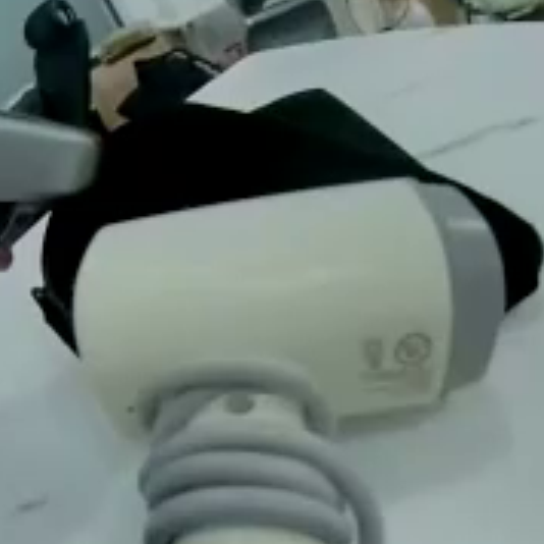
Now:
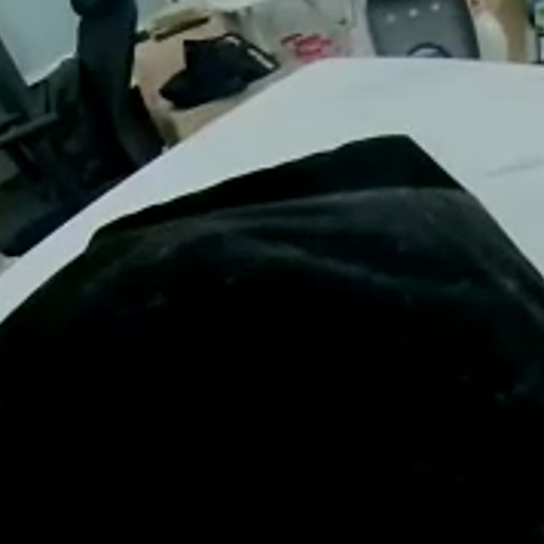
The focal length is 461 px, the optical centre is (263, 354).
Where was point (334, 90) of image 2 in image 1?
[260, 75]
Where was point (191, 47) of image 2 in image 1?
[141, 66]
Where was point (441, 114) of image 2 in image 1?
[352, 75]
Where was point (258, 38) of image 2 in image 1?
[203, 50]
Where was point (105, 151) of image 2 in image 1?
hidden
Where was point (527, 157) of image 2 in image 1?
[394, 91]
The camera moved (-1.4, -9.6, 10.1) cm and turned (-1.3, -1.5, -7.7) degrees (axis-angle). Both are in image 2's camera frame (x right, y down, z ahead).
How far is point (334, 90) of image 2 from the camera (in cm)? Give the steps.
Same point in image 1: (260, 75)
Lens distortion: too large to triangulate
Estimated depth ≈ 42.9 cm
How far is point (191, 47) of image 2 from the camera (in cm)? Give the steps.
Same point in image 1: (141, 66)
Lens distortion: too large to triangulate
Estimated depth ≈ 158.0 cm
